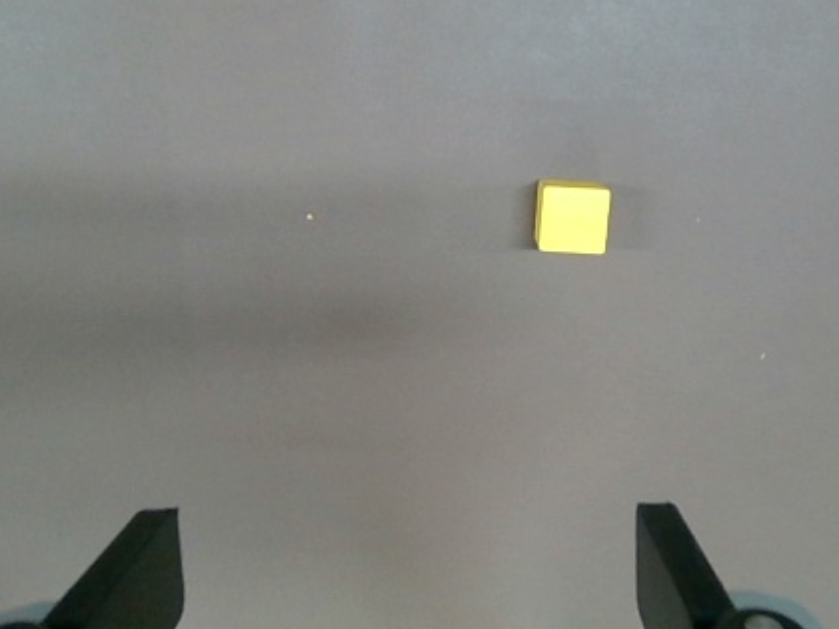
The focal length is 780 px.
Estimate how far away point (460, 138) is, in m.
0.610
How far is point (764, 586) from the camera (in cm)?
67.7
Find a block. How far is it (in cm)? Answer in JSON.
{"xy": [574, 216], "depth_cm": 57.4}
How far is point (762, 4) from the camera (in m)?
0.583
